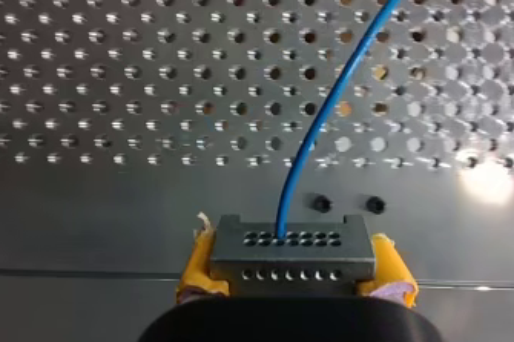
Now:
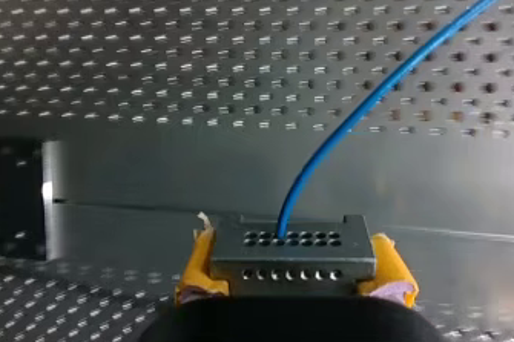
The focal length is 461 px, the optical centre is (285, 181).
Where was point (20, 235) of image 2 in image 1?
out of view
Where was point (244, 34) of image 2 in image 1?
out of view
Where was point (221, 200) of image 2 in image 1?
out of view
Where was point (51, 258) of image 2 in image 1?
out of view
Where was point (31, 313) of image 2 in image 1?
out of view
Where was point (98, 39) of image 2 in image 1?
out of view
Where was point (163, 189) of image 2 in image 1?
out of view
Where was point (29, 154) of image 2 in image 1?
out of view
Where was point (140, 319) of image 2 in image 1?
out of view
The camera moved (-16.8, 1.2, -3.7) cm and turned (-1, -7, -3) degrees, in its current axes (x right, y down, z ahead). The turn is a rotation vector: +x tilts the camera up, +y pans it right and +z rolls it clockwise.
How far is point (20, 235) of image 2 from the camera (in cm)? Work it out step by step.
In image 1: out of view, so can't triangulate
Estimated depth ≈ 37.9 cm
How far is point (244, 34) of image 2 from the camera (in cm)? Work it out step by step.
In image 1: out of view, so can't triangulate
Estimated depth ≈ 33.4 cm
